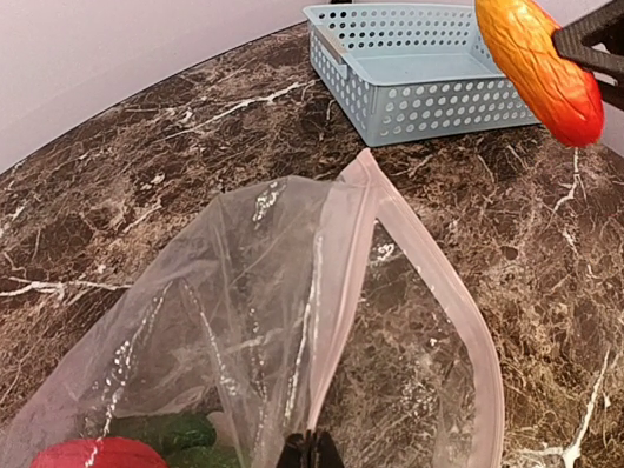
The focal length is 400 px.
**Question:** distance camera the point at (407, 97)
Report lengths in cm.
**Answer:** Roughly 35.4 cm.

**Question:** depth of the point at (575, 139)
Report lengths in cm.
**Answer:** 19.2 cm or so.

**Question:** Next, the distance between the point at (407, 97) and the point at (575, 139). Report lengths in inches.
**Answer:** Around 7.4 in, point to point.

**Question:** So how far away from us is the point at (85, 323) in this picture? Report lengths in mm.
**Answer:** The depth is 268 mm.

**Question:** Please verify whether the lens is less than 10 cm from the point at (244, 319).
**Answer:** No

